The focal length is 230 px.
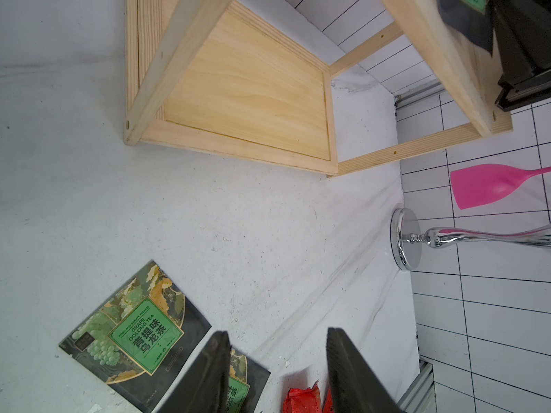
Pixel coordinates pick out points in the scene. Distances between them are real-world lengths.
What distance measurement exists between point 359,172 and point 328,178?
117 mm

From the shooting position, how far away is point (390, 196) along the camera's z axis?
59.5 centimetres

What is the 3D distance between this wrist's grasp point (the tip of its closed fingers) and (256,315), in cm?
19.8

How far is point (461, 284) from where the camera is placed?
60.8cm

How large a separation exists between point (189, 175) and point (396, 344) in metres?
0.566

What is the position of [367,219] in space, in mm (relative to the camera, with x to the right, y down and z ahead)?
(194, 25, 496)

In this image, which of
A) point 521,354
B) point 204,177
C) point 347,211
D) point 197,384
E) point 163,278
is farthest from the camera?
point 521,354

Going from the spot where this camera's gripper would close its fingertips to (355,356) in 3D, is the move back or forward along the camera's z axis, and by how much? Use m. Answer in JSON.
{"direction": "back", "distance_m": 0.019}

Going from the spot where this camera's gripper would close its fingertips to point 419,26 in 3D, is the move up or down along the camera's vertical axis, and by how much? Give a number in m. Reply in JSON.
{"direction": "up", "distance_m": 0.124}

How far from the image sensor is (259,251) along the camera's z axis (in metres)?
0.292

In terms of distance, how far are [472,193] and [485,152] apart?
7.10 inches

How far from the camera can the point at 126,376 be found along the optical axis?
0.608 feet

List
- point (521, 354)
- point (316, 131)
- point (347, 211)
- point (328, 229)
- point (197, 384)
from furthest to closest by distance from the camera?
point (521, 354), point (347, 211), point (328, 229), point (316, 131), point (197, 384)

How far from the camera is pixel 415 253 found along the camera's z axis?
23.65 inches

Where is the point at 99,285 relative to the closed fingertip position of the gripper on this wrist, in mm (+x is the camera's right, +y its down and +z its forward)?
(-138, 8, 85)

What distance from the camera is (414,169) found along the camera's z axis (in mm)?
696

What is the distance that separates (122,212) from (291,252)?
21.3 cm

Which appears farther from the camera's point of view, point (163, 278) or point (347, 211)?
point (347, 211)

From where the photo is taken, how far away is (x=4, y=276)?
147 mm

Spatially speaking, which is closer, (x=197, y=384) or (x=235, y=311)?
(x=197, y=384)

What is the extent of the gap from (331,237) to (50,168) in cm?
35.9

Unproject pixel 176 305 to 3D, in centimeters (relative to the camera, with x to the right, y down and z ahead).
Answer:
(-9.3, 8.8, 21.6)

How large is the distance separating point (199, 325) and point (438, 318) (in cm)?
68.4

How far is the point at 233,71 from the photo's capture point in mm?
265

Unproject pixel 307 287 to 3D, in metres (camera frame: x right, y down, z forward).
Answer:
(0.047, 0.113, 0.346)

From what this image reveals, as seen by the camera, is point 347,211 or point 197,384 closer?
point 197,384

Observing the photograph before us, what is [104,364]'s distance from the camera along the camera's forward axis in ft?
0.578
